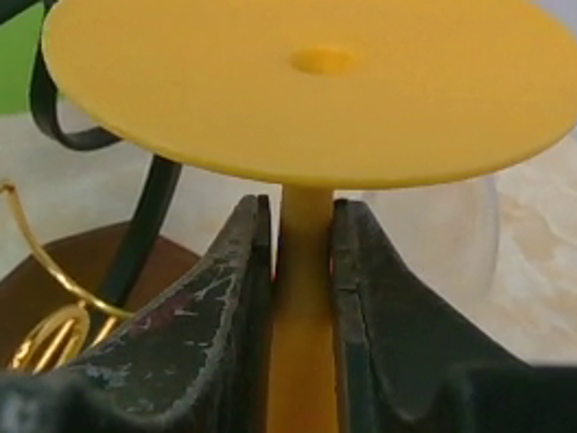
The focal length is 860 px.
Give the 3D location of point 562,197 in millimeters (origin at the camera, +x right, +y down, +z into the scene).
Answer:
(152, -10, 470)

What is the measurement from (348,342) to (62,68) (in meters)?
0.049

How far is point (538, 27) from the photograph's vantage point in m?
0.123

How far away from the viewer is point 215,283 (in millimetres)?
107

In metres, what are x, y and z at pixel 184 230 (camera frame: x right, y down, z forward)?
(-0.052, 0.006, 0.445)

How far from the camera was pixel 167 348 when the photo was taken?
0.289ft

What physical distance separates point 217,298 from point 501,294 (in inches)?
13.44

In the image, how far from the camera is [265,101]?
0.105 meters

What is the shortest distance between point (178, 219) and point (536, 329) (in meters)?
0.186

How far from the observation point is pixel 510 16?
126 mm

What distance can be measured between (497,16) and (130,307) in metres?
0.300

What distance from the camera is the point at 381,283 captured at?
4.20 inches

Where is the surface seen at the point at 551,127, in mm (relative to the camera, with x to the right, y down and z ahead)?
(32, -11, 103)

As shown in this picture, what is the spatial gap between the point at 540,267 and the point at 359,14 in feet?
1.101

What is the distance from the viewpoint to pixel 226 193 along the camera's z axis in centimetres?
46.5

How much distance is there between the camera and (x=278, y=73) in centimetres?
11.1

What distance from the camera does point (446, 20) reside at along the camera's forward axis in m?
0.124
